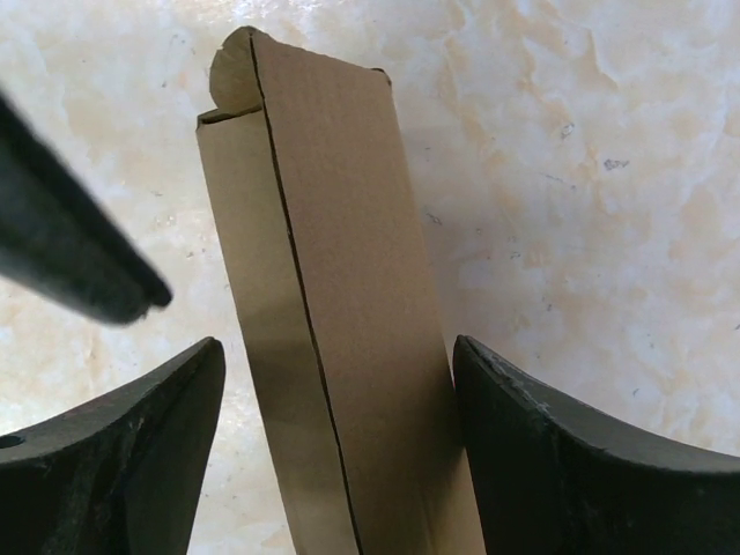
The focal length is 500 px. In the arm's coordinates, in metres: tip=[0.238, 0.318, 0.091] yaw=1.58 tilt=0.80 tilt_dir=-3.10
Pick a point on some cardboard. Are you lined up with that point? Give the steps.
Cardboard: pixel (298, 135)
Going straight down, the gripper lands at: (338, 349)
Error right in the picture ≈ -0.007 m
Error up in the picture ≈ 0.052 m
Picture right, in the arm's axes = (cos(yaw), sin(yaw)) = (cos(1.58), sin(1.58)) = (-0.009, 1.000)
Picture up, in the arm's axes = (-sin(yaw), cos(yaw)) = (-1.000, -0.009)
Move = error right × picture right + error up × picture up = -0.007 × (-0.009, 1.000) + 0.052 × (-1.000, -0.009) = (-0.052, -0.007) m
Goal = tip + move = (0.238, 0.318) + (-0.052, -0.007) = (0.186, 0.311) m
Distance to move = √((-0.052)² + (-0.007)²) = 0.052 m
Lined up (within 0.02 m)? 0.052 ≥ 0.02, so no
